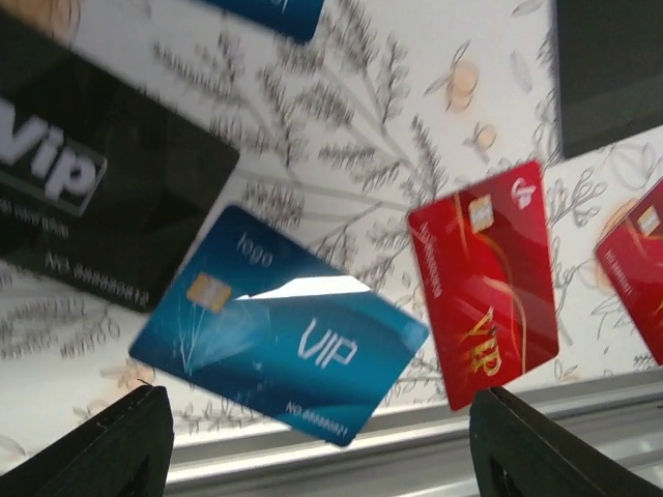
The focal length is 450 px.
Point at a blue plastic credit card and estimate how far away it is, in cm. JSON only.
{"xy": [283, 329], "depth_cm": 14.0}
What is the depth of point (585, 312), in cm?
18.3
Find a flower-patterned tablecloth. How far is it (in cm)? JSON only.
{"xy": [372, 124], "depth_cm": 13.1}
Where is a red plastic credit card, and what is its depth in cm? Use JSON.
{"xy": [486, 283], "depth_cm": 16.1}
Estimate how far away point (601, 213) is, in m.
0.17
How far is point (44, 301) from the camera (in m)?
0.12
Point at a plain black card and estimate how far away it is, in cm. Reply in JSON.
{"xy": [644, 67], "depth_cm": 15.7}
